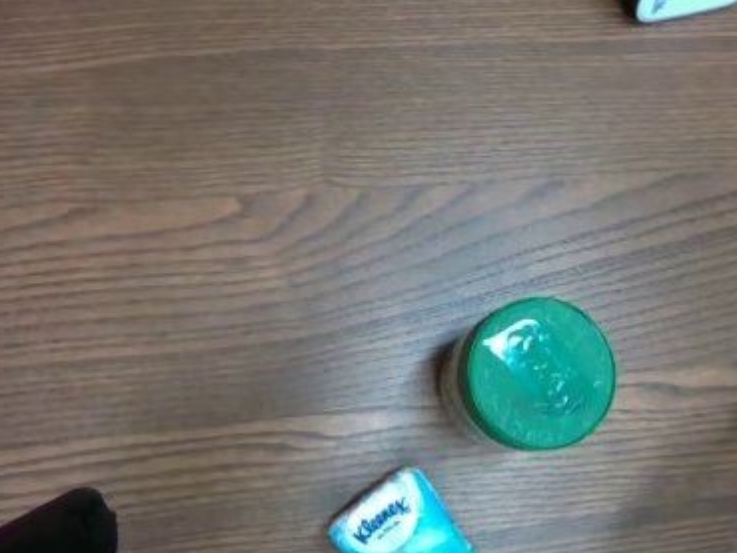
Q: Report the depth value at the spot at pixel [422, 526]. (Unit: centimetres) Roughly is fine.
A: 30 centimeters
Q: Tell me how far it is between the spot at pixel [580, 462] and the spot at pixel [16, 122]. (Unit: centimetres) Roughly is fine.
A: 35 centimeters
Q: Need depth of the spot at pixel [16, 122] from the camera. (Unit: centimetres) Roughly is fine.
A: 38 centimeters
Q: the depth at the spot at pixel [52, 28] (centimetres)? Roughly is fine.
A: 39 centimeters
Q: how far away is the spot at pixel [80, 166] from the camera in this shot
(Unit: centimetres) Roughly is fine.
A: 37 centimeters
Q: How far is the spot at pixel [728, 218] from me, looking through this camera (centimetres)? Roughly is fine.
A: 37 centimeters
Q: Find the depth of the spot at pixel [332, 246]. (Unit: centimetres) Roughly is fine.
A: 36 centimeters
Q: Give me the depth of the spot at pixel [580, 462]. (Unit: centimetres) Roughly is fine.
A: 34 centimeters
